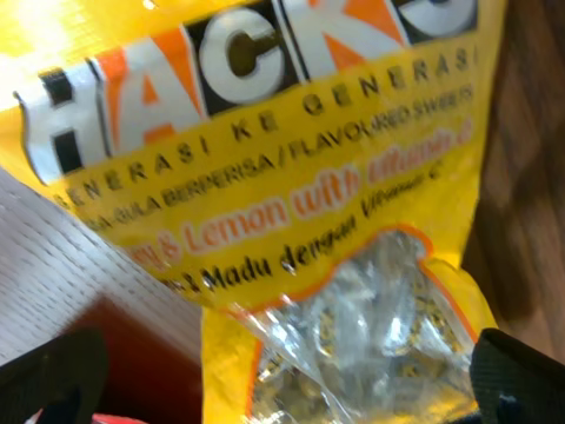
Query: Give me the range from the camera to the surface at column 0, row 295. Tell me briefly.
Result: Estimated at 13.4 cm.
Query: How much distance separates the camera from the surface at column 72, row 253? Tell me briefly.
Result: 12.4 cm.
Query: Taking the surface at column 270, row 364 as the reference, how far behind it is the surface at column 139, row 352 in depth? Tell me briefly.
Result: 4.3 cm.
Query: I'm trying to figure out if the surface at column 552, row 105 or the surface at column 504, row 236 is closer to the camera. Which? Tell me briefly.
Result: The closer one is the surface at column 552, row 105.
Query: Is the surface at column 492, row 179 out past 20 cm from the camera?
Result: No.
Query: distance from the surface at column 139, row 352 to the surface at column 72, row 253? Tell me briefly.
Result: They're about 5.2 cm apart.
